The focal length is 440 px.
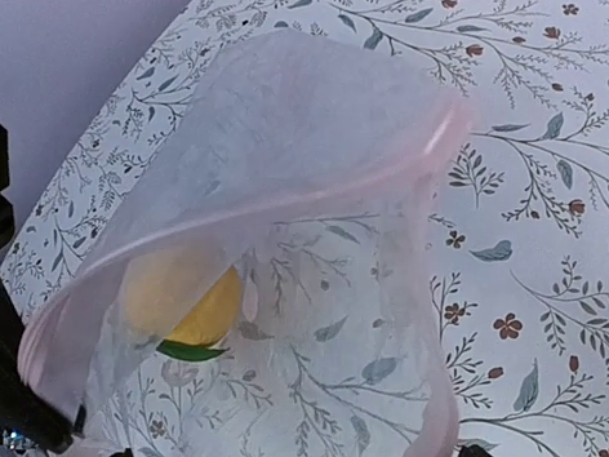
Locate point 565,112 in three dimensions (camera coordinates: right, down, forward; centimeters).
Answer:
(19.6, -8.8, 28.4)

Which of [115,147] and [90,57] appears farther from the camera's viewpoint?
[90,57]

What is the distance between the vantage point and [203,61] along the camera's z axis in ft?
1.615

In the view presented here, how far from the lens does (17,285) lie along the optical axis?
0.480m

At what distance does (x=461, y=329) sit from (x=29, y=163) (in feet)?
1.923

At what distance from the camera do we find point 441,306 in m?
0.268

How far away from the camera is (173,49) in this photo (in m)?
0.538

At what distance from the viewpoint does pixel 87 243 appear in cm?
44.4

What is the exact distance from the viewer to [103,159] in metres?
0.497

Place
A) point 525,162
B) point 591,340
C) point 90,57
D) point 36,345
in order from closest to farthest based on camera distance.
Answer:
point 36,345 < point 591,340 < point 525,162 < point 90,57

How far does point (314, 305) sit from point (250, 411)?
8.8cm

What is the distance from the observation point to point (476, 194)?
0.949 ft

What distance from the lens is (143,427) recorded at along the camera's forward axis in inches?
12.53

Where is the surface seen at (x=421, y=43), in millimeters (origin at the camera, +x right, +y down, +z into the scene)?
(106, -168, 367)

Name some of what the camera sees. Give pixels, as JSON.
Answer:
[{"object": "zip-top bag", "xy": [301, 202]}]

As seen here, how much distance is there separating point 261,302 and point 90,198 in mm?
282

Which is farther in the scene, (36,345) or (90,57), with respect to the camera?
(90,57)

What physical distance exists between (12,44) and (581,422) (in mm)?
702
